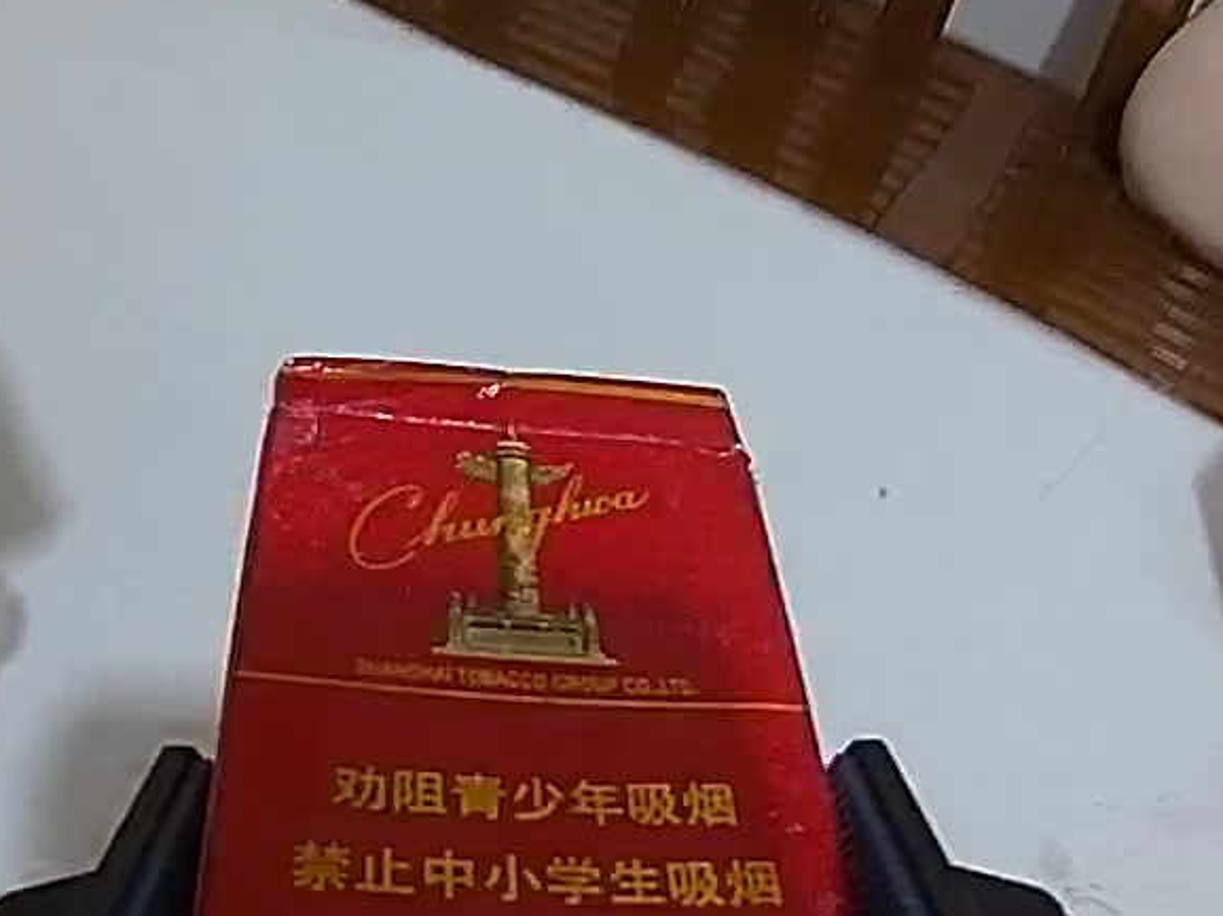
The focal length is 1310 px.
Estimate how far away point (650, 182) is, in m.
0.50
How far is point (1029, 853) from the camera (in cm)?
31.0
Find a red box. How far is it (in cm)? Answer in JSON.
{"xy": [525, 887], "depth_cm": 9.9}
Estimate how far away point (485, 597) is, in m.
0.12
